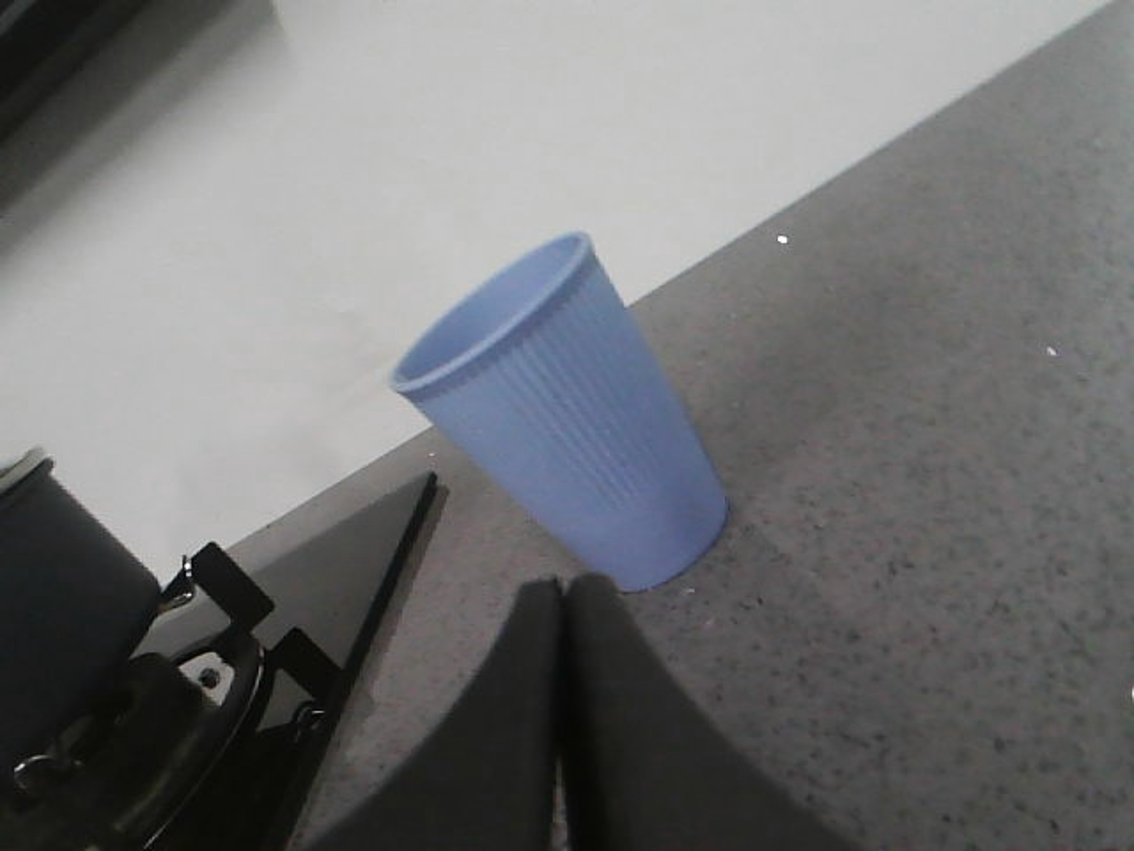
teleop here, will the ribbed light blue cup at (537, 373) fit between the pads at 14 centimeters open? Answer: yes
How long is the ribbed light blue cup at (537, 373) in centimetres? Answer: 12.5 centimeters
What's the depth to the ribbed light blue cup at (537, 373) in centimetres? Answer: 25.6 centimeters
